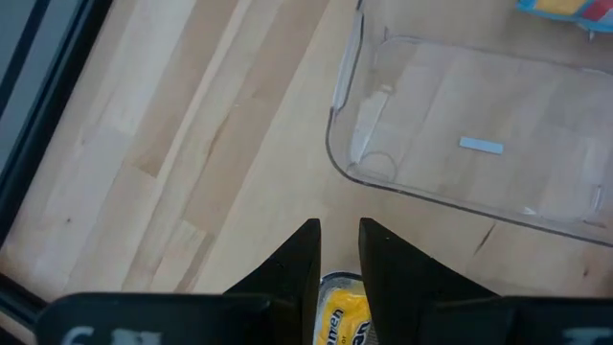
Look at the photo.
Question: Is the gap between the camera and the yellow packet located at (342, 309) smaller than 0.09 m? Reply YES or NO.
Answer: NO

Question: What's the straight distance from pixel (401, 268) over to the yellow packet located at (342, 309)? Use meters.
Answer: 0.151 m

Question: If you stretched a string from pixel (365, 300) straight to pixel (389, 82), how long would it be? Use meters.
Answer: 0.211 m

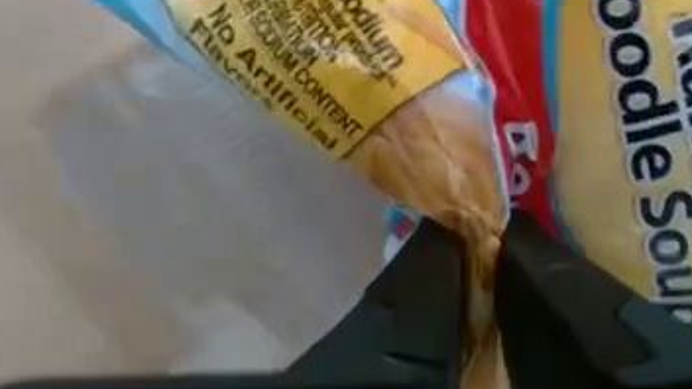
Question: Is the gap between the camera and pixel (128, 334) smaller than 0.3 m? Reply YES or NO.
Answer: YES

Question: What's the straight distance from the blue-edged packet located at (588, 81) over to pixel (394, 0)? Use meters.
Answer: 0.033 m

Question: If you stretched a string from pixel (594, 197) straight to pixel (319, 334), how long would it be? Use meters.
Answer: 0.116 m

